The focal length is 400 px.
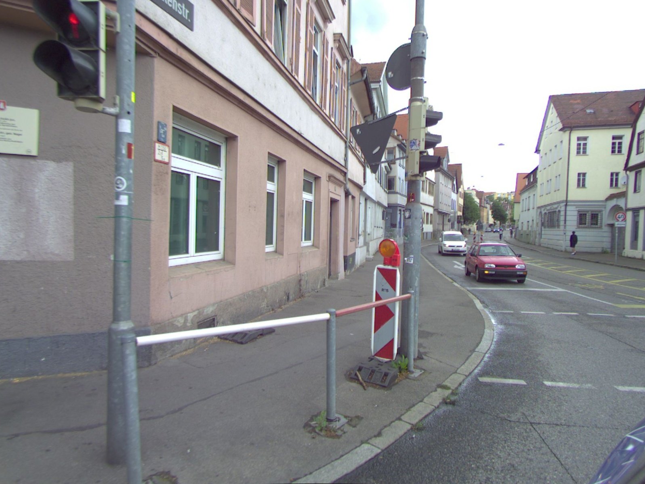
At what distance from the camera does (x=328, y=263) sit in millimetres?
13328

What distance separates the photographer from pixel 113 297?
4.01m

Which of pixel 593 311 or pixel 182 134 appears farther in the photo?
pixel 593 311

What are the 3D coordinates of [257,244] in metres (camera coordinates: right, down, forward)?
(-1.12, 0.04, 6.82)

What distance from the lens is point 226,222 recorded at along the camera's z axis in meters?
6.08

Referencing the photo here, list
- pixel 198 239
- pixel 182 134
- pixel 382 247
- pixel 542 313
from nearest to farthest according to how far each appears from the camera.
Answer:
pixel 182 134 → pixel 198 239 → pixel 542 313 → pixel 382 247

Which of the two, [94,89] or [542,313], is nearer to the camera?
[94,89]

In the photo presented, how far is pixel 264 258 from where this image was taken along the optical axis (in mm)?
7143

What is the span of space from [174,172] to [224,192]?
125cm

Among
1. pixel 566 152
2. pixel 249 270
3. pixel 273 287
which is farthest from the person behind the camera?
pixel 566 152

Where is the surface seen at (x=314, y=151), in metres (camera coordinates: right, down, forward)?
(-0.21, -2.14, 9.82)

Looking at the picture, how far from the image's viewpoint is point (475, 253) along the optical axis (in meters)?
15.9

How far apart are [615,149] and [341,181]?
3424 centimetres

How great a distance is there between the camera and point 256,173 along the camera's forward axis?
21.9 ft

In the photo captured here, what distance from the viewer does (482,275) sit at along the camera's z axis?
14.7 m

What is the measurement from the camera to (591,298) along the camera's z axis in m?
10.6

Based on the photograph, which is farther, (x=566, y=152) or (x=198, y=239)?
(x=566, y=152)

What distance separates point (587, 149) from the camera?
39.9 meters

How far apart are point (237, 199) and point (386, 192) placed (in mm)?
31575

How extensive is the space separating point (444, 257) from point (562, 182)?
20.2 m

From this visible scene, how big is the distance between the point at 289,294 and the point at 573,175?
36919 millimetres

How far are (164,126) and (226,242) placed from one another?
87.0 inches

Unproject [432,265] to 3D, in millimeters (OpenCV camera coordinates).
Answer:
(5592, 1137, 20471)
